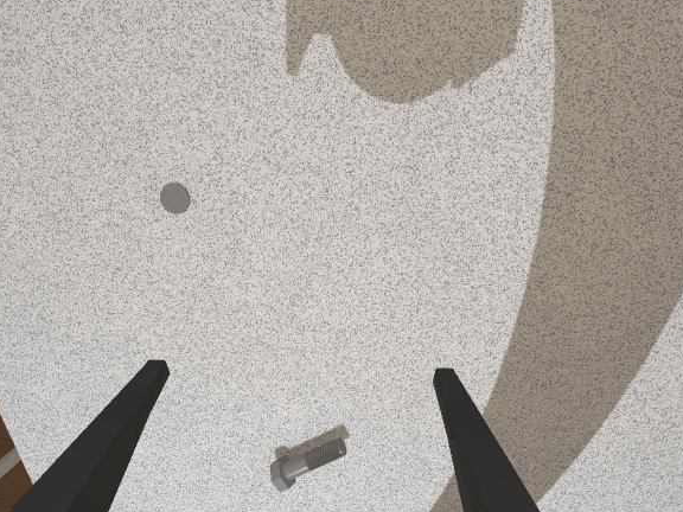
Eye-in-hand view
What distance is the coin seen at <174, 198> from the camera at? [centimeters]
27.8 centimetres

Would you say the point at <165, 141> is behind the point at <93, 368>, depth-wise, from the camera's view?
no

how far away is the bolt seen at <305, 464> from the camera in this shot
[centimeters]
32.4 centimetres

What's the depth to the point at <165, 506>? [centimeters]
37.8 centimetres

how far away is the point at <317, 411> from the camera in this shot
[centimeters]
33.0 centimetres

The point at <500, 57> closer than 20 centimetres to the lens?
no

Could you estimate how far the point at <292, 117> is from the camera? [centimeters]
25.6 centimetres

